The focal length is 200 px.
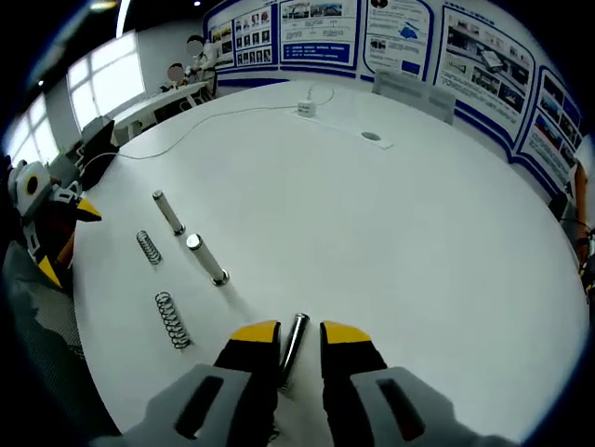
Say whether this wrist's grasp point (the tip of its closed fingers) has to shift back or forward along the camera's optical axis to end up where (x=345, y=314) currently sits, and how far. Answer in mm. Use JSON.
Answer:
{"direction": "forward", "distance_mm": 20}

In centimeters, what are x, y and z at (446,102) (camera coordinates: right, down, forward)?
(69.4, -60.6, 59.2)

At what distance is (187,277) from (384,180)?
0.900 ft

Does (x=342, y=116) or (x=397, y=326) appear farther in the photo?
(x=342, y=116)

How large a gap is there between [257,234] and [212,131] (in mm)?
335

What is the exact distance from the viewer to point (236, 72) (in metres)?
2.65

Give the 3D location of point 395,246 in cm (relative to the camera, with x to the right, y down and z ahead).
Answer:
(9.8, 1.7, 18.7)

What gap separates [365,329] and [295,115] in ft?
1.52

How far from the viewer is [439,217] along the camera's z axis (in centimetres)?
21.5

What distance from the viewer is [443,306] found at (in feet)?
0.47

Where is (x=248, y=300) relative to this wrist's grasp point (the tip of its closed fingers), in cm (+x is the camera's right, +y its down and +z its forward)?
(-4.8, -0.3, 2.6)

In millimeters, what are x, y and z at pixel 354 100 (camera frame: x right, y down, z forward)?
(192, -467, 578)

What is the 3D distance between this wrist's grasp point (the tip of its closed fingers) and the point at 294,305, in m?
0.03

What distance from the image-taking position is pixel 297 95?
1.920ft

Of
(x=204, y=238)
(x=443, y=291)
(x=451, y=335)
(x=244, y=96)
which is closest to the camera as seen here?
(x=451, y=335)

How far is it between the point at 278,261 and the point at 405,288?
12.1cm

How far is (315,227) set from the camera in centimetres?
20.1

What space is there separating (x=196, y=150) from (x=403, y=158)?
39.3 cm

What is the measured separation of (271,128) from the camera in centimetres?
36.7

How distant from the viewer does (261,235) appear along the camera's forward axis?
0.639 feet

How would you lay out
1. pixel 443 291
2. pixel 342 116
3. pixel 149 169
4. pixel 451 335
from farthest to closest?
pixel 342 116 → pixel 149 169 → pixel 443 291 → pixel 451 335

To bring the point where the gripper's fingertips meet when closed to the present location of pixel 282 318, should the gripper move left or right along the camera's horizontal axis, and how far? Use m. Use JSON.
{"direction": "left", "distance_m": 0.019}

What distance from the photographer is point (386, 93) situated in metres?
0.72

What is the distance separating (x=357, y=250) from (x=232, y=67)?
4.17 m

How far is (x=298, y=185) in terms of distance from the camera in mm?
245

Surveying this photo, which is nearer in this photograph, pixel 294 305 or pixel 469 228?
pixel 294 305

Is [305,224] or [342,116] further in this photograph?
[342,116]
